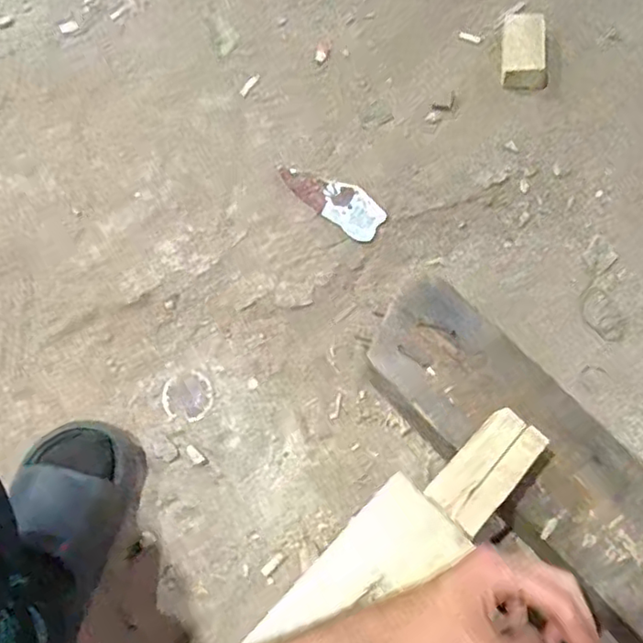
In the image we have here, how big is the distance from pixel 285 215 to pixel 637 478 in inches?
17.69

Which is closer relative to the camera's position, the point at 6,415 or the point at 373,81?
the point at 6,415

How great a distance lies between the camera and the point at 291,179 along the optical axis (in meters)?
0.74

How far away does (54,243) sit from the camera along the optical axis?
0.72 metres

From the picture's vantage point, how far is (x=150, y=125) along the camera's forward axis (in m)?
0.79

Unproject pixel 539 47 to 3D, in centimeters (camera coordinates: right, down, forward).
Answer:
(27.8, -34.9, 79.0)

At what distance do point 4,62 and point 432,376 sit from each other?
0.69 meters

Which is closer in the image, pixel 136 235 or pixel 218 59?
pixel 136 235

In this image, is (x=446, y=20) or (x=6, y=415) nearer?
(x=6, y=415)

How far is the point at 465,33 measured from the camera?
2.628 ft

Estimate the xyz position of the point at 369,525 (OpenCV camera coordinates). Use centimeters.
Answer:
(3.8, 16.2, 49.6)

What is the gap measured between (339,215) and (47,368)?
14.51 inches

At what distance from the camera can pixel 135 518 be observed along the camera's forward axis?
619 mm

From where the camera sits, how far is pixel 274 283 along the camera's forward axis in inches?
27.63

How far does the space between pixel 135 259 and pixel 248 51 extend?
32.6cm

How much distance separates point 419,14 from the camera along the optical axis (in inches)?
32.23

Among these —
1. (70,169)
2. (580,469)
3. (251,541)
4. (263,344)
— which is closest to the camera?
(580,469)

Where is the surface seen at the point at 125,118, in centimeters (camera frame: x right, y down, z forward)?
(-24.9, -25.7, 78.9)

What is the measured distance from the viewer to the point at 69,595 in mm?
538

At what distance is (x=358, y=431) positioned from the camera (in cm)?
64.8

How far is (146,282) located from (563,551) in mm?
502

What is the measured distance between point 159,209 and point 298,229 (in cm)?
16.7

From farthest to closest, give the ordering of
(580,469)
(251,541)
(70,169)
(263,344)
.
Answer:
1. (70,169)
2. (263,344)
3. (251,541)
4. (580,469)
